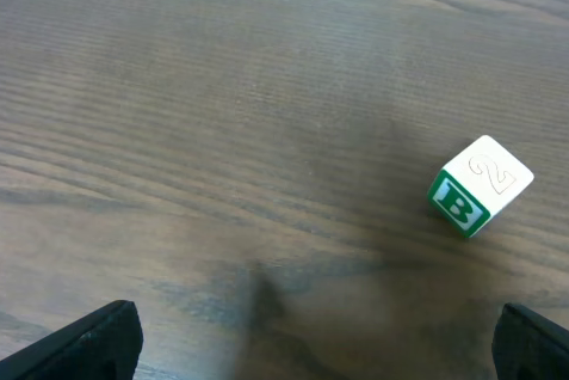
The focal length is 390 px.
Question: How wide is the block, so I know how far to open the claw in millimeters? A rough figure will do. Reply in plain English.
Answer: I'd put it at 40 mm.

